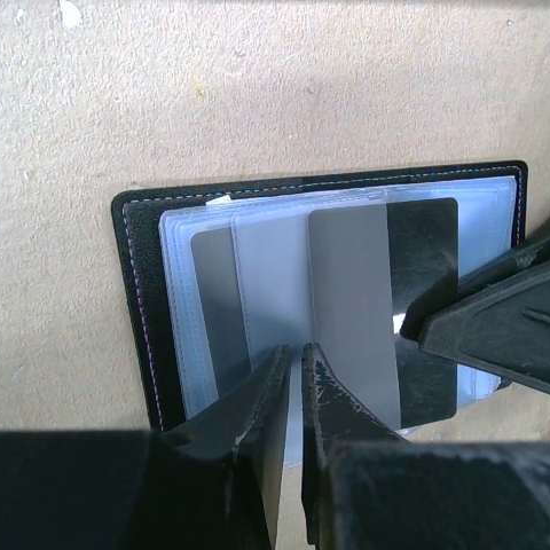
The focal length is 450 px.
> Which half of the photo could you skip when looking for the part of the card holder near <136, 211>, left or right?
right
> If the picture stays fixed, which way must the frame move to put the card holder near <136, 211> in the centre, left or right?
left
